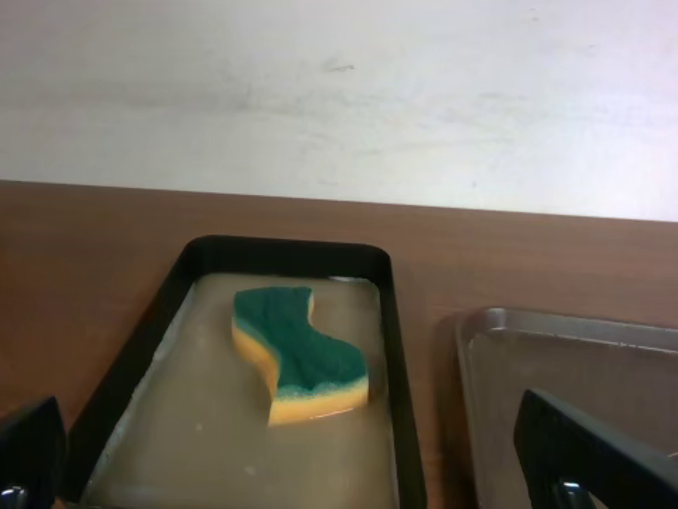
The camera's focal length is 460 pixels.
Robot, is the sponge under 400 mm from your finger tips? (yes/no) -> Yes
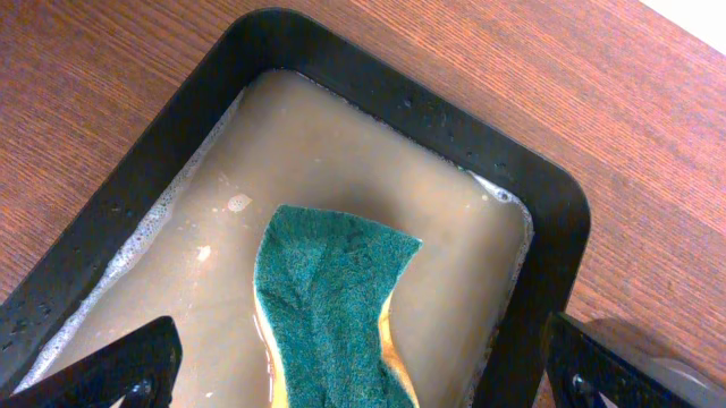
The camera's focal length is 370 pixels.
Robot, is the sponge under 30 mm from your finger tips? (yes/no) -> No
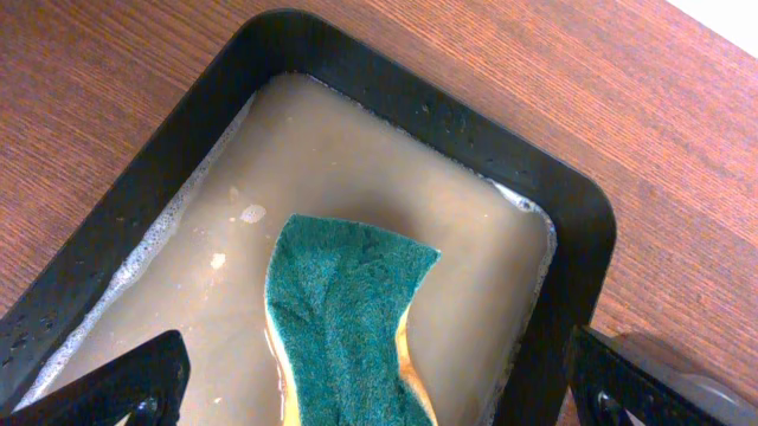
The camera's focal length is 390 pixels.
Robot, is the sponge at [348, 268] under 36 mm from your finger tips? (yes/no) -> No
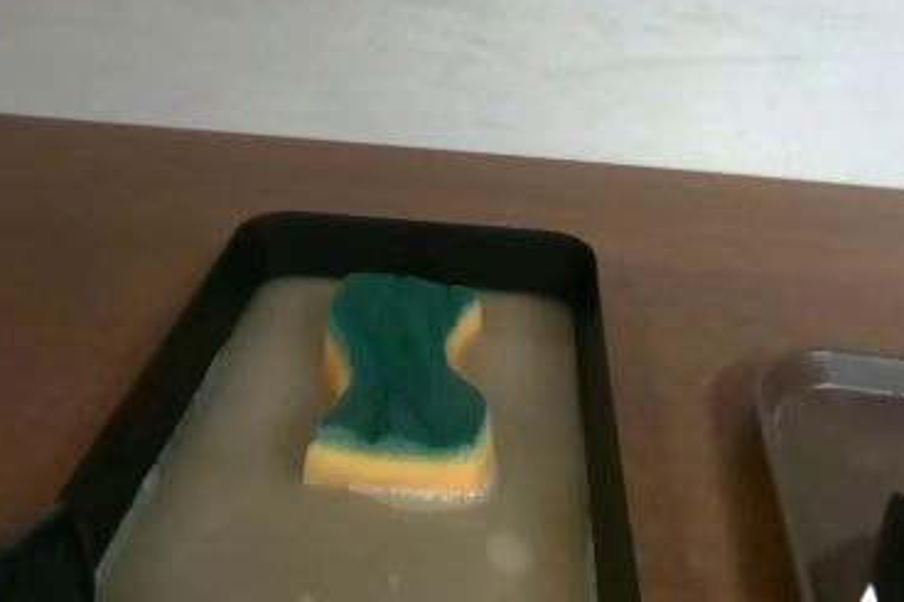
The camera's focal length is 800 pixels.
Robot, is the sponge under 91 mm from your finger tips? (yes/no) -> No
